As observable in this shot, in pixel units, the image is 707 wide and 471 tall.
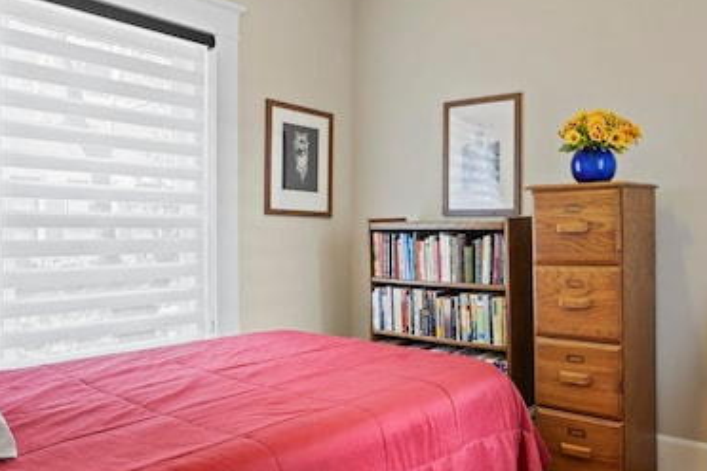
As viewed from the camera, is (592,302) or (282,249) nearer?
(592,302)

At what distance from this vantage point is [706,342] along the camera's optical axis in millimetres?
2518

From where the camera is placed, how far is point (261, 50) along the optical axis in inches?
137

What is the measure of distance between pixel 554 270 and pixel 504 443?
2.56ft

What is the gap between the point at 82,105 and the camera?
2857mm

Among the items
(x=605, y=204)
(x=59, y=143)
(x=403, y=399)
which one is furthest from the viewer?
(x=59, y=143)

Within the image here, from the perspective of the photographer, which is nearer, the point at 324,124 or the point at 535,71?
the point at 535,71

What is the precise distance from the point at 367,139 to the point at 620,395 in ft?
7.42

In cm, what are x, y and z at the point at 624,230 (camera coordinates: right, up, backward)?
(108, 2, -230)

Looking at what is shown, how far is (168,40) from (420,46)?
140cm

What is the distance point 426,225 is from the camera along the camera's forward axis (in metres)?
3.13

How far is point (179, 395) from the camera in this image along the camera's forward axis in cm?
193

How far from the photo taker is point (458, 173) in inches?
135

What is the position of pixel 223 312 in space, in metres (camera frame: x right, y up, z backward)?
(-0.66, -0.40, -3.34)

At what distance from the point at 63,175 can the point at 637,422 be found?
265 centimetres

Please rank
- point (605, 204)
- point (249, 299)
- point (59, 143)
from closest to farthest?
point (605, 204), point (59, 143), point (249, 299)

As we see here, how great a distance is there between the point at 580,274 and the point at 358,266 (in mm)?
1812

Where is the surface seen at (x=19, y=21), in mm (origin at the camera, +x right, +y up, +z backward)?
(-1323, 867, -2700)

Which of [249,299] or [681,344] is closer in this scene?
[681,344]

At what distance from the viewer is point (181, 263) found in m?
3.20

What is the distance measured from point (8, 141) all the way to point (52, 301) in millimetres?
669

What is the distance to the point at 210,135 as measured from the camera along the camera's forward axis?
3280 mm

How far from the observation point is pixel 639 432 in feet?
7.99
